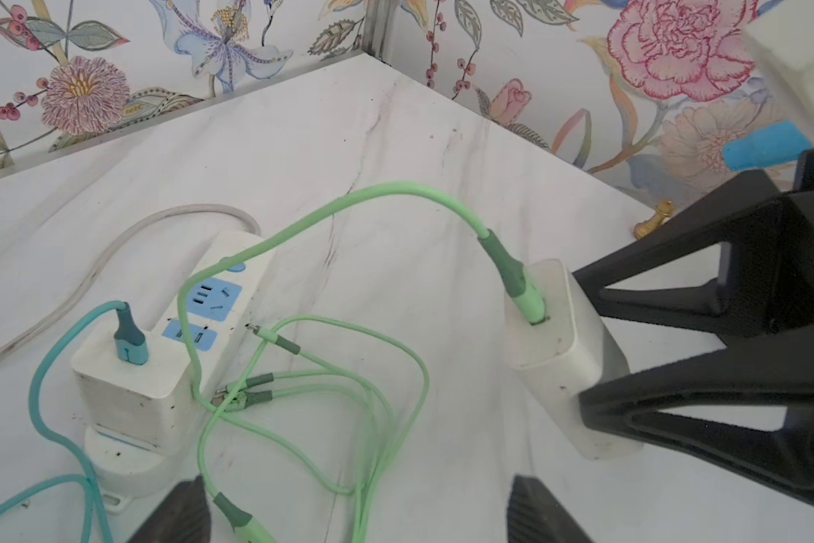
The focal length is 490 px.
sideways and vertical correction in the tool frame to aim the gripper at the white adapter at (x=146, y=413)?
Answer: 10.8 centimeters left, then 10.1 centimeters down
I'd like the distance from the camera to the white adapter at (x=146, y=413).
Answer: 24.8 centimeters
